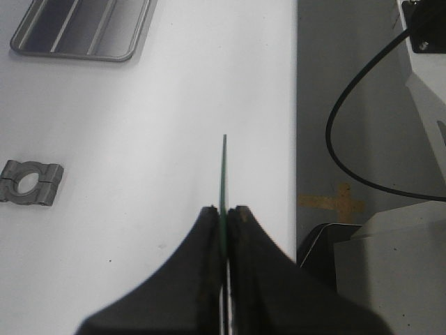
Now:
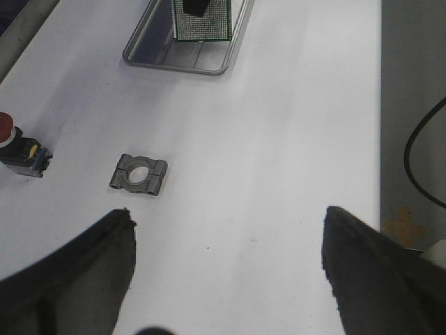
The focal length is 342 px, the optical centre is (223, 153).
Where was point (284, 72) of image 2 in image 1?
[196, 57]
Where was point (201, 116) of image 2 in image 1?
[103, 110]
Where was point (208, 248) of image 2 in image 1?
[110, 260]
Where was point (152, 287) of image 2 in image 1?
[44, 312]
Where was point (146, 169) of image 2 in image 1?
[37, 175]
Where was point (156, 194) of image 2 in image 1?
[49, 204]
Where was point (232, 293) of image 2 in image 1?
hidden
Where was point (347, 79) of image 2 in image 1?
[262, 62]
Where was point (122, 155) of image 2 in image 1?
[8, 161]
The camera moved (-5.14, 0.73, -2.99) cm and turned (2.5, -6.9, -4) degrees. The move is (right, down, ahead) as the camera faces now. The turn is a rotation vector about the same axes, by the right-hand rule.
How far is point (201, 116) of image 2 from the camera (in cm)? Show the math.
Same point in image 1: (103, 110)
Lens distortion: small
Without the rotation = (103, 110) rotated by (-2.5, 6.9, 4) degrees = (151, 120)
Shift in x = 151 - 201 = -50 px
Pixels from centre = 151 - 223 = -72 px
Depth = (focal length · move right - pixels from centre · move ahead) / shift = (342 · (-5.14) - (-72) · (-2.99)) / (-50) = (-1757.88 - 215.28) / (-50) = -1973.16 / (-50) = 39.5 cm
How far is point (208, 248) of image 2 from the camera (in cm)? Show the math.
Same point in image 1: (110, 260)
Lens distortion: small
Without the rotation = (110, 260) rotated by (-2.5, 6.9, 4) degrees = (145, 266)
Shift in x = 145 - 208 = -63 px
Pixels from centre = 145 - 223 = -78 px
Depth = (focal length · move right - pixels from centre · move ahead) / shift = (342 · (-5.14) - (-78) · (-2.99)) / (-63) = (-1757.88 - 233.22) / (-63) = -1991.1 / (-63) = 31.6 cm
